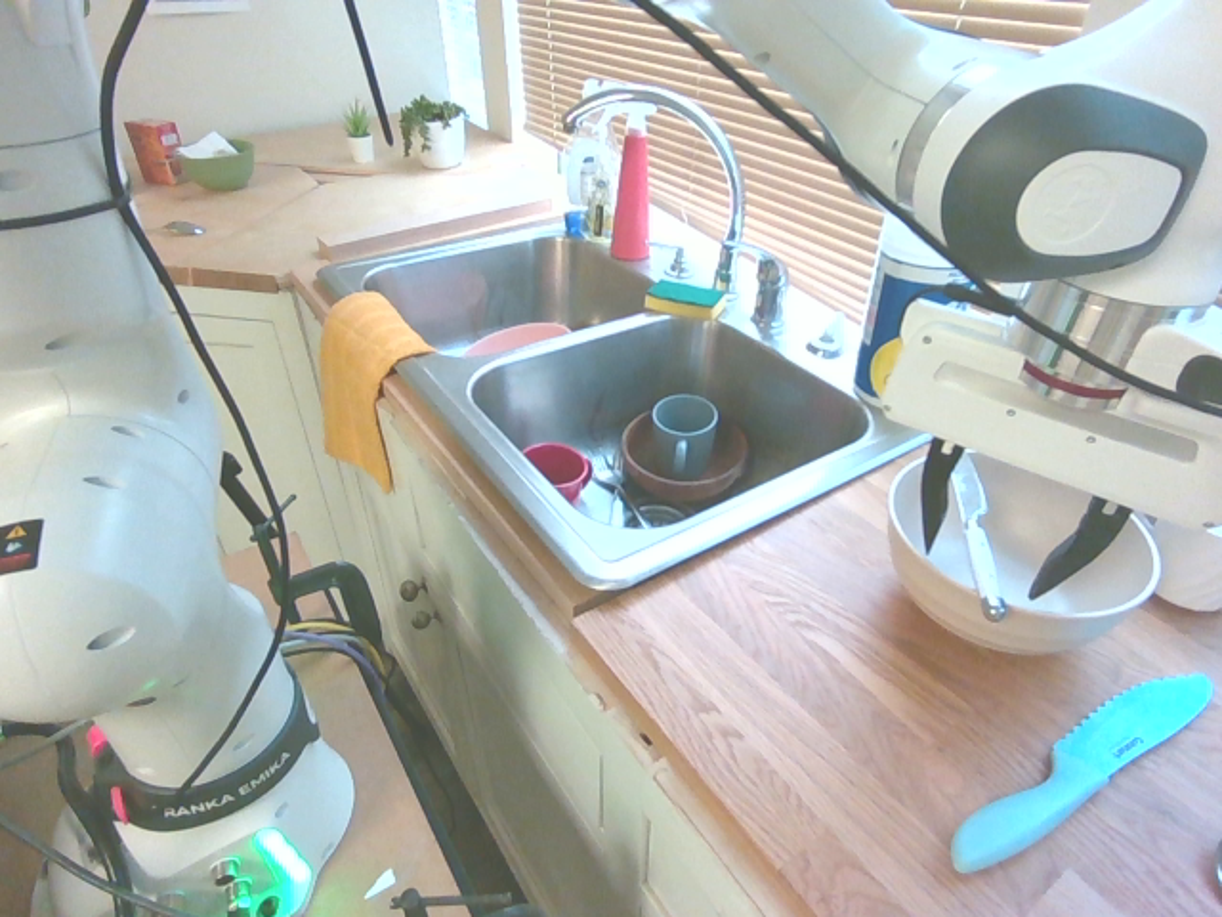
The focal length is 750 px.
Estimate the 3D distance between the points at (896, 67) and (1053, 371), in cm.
18.4
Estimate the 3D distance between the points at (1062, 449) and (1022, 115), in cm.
21.3
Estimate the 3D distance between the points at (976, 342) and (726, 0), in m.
0.236
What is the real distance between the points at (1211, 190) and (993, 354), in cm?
12.9
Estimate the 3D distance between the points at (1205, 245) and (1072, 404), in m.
0.106
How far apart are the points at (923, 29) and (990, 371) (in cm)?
19.1
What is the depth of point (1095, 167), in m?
0.308
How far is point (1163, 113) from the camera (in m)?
0.307
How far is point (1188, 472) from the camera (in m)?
0.407
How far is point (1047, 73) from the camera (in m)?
0.310
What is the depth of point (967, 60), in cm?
35.2
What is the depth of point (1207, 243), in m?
0.349
